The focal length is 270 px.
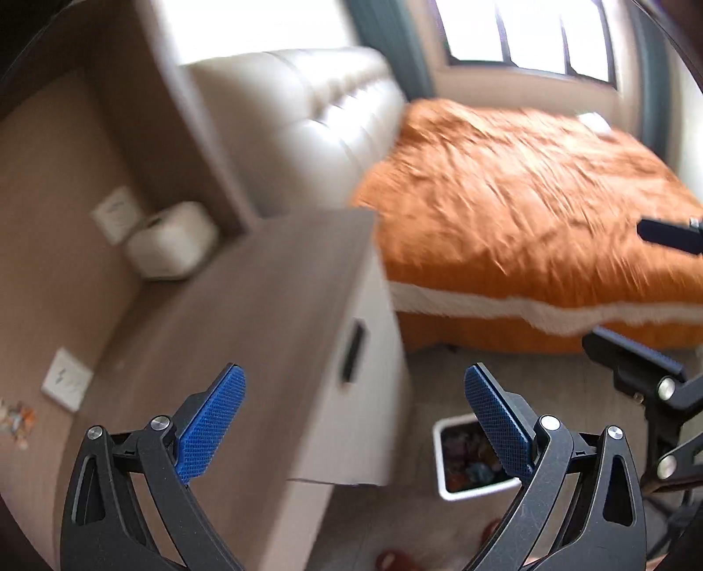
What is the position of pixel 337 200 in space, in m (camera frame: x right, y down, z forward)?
(-0.037, -0.241, 0.673)

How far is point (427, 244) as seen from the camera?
660 millimetres

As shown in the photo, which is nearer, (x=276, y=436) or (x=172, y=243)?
(x=276, y=436)

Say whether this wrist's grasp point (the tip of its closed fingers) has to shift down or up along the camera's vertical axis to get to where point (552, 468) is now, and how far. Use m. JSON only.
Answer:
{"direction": "down", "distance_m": 0.018}

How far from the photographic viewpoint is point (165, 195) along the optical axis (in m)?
0.376

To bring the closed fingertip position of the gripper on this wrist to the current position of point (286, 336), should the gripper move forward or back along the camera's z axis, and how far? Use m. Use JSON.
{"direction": "forward", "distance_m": 0.110}

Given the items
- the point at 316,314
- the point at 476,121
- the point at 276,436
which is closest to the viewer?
the point at 276,436

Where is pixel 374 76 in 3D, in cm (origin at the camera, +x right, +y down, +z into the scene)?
(12.1, -116.6, 109.9)

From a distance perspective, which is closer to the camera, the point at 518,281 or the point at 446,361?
the point at 518,281

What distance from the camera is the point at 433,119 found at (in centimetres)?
120.7

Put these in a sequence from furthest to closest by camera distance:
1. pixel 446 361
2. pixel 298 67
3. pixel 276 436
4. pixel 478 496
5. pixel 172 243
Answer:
pixel 446 361
pixel 478 496
pixel 298 67
pixel 172 243
pixel 276 436

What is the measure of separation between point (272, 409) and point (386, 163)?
1.009 m

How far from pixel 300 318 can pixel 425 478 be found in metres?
0.799

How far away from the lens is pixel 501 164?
2.775 feet

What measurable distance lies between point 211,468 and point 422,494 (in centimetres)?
79.8

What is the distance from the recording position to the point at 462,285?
0.614 m

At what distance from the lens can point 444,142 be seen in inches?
42.67

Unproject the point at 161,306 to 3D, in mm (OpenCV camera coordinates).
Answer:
(-292, 19, 344)

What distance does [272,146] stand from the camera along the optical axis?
1.686 ft

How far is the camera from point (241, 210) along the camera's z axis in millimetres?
377

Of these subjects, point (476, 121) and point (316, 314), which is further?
point (476, 121)

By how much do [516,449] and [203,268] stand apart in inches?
16.81

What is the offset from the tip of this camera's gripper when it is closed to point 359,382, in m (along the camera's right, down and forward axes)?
(0.010, 0.080, 0.207)

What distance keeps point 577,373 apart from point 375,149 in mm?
1158

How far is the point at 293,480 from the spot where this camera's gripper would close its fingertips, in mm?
114

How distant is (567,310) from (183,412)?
74.0 cm

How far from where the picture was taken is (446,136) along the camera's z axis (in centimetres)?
110.7
